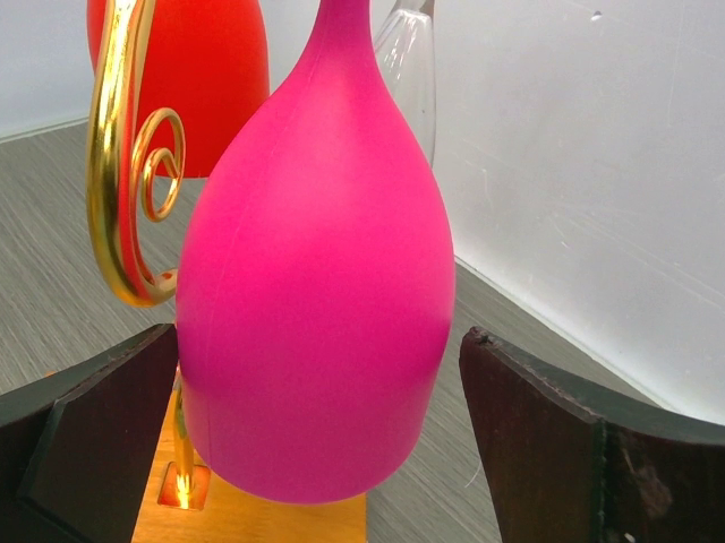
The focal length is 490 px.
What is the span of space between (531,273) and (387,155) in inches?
16.11

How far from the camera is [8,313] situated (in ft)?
1.119

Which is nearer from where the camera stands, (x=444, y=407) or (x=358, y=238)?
(x=358, y=238)

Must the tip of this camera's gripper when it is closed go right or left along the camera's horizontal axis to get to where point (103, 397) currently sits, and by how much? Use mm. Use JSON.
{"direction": "left", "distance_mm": 39}

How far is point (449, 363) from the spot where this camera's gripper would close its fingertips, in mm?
275

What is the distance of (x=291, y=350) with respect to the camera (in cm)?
11.1

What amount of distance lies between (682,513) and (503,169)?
42.6 cm

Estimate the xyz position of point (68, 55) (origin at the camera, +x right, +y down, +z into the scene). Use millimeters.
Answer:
(-355, -261, 564)

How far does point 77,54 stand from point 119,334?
1.367 ft

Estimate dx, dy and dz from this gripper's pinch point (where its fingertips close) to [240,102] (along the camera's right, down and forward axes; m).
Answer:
(-0.038, -0.093, 0.061)

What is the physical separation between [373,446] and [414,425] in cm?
1.6

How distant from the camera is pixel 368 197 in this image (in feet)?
0.343

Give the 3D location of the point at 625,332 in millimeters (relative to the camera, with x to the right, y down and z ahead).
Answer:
(231, 54, 447)

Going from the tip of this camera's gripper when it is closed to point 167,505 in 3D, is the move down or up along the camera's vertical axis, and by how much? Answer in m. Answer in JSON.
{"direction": "down", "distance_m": 0.110}

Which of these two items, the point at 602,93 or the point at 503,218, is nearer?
the point at 602,93

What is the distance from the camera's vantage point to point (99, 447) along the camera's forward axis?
3.74 inches

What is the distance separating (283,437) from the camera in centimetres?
12.2

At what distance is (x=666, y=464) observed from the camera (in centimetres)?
6.3

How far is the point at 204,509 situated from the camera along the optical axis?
0.263 meters

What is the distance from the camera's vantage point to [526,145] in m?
0.438

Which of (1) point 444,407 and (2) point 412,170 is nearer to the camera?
(2) point 412,170

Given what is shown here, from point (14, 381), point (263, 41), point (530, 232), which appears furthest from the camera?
point (530, 232)

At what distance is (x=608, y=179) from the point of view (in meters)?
0.407

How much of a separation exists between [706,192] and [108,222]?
0.402m

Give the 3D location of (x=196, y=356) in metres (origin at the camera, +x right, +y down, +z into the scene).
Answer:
(-0.042, 0.021, 0.119)

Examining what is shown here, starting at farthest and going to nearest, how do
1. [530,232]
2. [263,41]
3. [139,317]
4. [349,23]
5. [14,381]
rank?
1. [530,232]
2. [139,317]
3. [14,381]
4. [263,41]
5. [349,23]

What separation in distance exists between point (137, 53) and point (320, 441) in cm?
10.0
